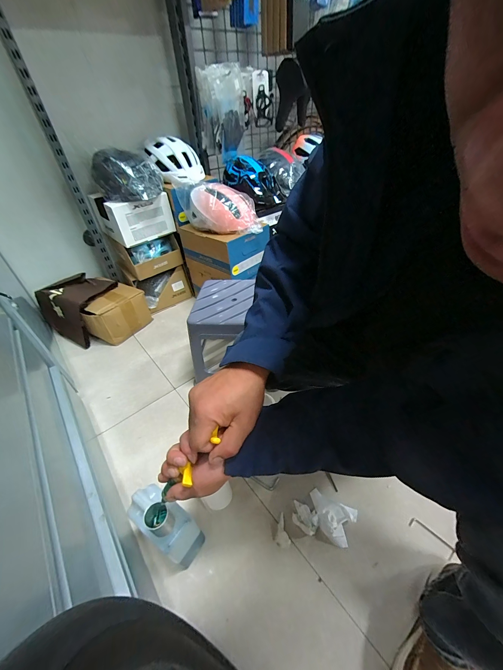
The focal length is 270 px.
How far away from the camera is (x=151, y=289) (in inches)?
48.46

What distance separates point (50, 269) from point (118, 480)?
0.962 meters

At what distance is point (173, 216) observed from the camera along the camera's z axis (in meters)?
1.137

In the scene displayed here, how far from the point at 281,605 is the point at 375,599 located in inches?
6.94

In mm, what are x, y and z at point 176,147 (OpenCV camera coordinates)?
(-301, -749, 1066)

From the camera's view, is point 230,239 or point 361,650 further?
point 230,239

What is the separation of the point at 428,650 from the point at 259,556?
11.68 inches

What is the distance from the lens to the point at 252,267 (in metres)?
1.087

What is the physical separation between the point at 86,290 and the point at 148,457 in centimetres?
73.3

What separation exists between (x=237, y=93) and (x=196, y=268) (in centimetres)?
69.2

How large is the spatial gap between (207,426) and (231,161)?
1.195 metres

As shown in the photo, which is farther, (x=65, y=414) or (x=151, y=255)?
(x=151, y=255)

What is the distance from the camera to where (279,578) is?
1.746ft

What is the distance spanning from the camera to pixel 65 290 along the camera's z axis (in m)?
1.042

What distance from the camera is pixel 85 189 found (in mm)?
1044

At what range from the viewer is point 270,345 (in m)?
0.353

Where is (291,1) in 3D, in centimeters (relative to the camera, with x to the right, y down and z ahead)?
(13.9, -115.8, 92.8)

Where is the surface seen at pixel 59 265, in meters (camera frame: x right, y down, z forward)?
(-0.845, -0.307, 1.175)

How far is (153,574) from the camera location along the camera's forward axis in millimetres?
537

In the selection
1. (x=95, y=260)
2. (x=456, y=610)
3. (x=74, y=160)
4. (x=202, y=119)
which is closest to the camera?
(x=456, y=610)

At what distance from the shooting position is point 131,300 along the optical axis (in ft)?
3.596

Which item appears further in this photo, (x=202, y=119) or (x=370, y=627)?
(x=202, y=119)

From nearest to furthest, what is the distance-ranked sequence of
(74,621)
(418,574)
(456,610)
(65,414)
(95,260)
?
(74,621) → (456,610) → (418,574) → (65,414) → (95,260)
